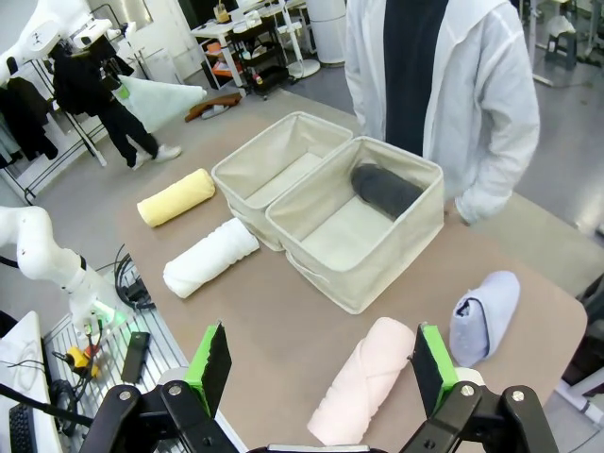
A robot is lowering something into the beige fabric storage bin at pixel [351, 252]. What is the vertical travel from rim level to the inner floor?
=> 139 millimeters
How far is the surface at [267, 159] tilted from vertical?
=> 4 deg
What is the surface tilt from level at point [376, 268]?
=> 89 deg
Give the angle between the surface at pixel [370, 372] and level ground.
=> 8 deg
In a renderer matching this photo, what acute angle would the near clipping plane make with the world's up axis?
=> 48 deg
